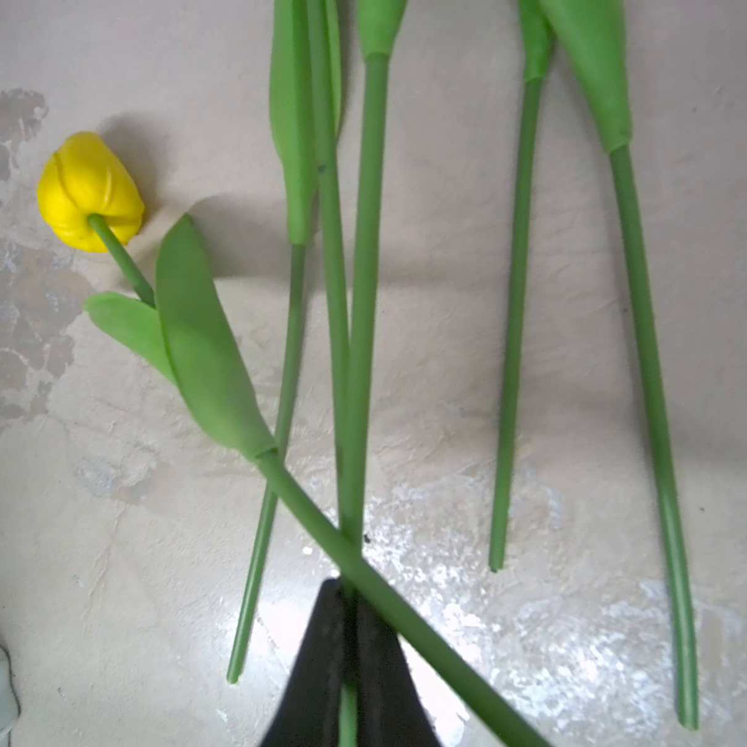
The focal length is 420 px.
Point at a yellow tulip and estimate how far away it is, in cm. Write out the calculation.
Pixel: (84, 185)
Edges: (51, 227), (124, 168)
Apparent size = √((124 - 51)² + (227 - 168)²) = 94 px
Physical size ≈ 3.5 cm
Depth = focal length · physical size / apparent size = 420 · 3.5 / 94 = 15.6 cm
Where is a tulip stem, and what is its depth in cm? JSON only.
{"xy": [620, 159], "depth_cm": 12.8}
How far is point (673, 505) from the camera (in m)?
0.13
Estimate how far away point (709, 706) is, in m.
0.13
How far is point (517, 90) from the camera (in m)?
0.14
